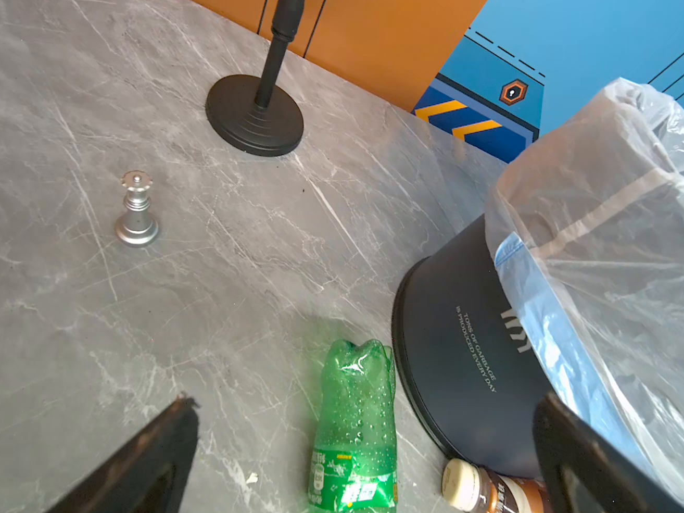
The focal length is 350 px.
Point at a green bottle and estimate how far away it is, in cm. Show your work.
Position in the image: (353, 463)
Endpoints: (315, 437), (395, 437)
Apparent size = 395 − 315 = 80 px
Actual size ≈ 5.7 cm
Distance from the camera = focal length × actual size ÷ apparent size = 350 × 5.7 ÷ 80 = 24.9 cm
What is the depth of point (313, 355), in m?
0.313
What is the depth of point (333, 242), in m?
0.389
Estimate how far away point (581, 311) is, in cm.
19.3
